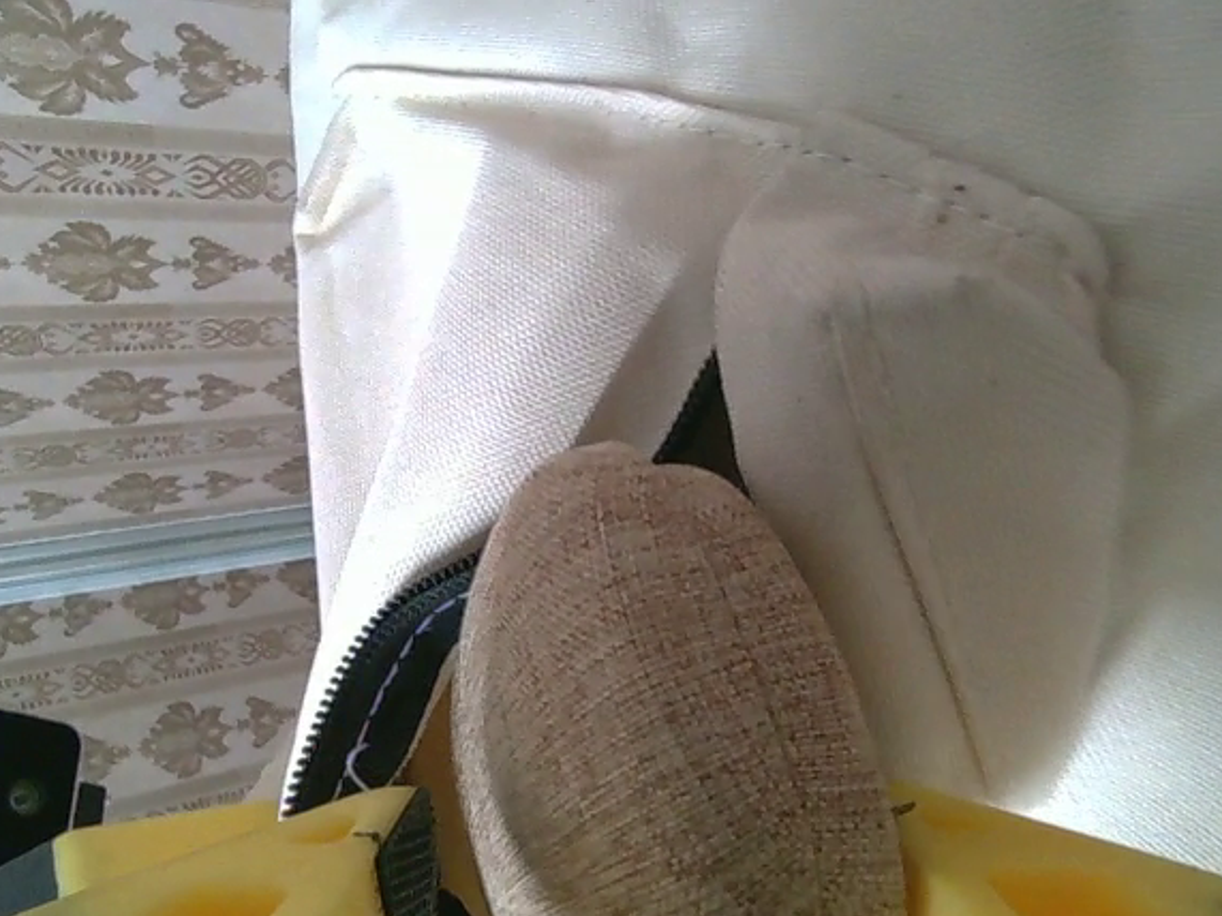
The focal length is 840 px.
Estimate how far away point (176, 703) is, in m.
0.74
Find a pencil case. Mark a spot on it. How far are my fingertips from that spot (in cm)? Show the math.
Where the fingertips would meet: pixel (637, 822), depth ≈ 9.3 cm
Pencil case: pixel (664, 698), depth ≈ 7.0 cm
Ahead = object depth − fingertip depth = 7.0 − 9.3 = -2.3 cm
Right of the fingertips ≈ 0.2 cm
Down from the fingertips ≈ -1.9 cm
Straight-line distance = √(ahead² + right² + down²) = √((-2.3)² + 0.2² + (-1.9)²) = 3.0 cm
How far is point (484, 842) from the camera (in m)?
0.08
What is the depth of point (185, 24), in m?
0.40
